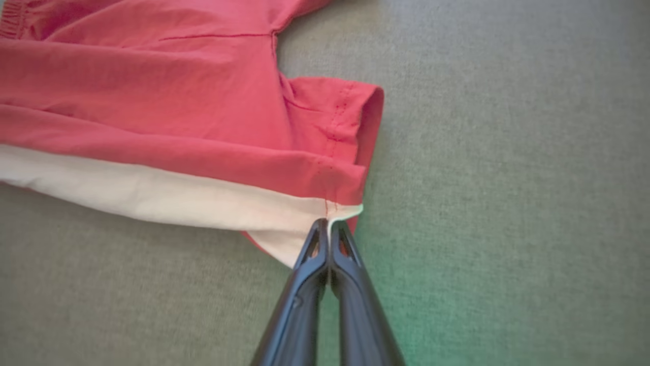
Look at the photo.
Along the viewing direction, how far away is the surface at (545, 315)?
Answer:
11.9 cm
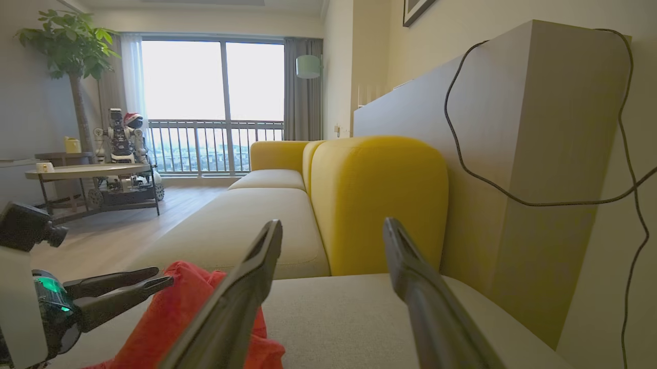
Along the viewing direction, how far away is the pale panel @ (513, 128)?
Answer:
49.9 cm
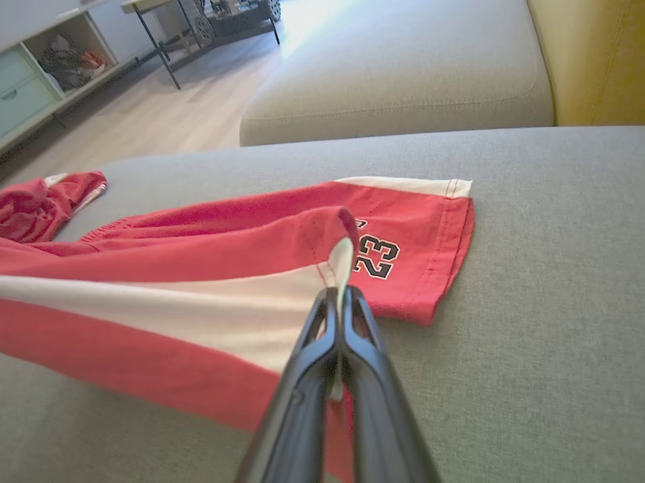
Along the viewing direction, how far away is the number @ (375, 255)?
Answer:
25.1 cm
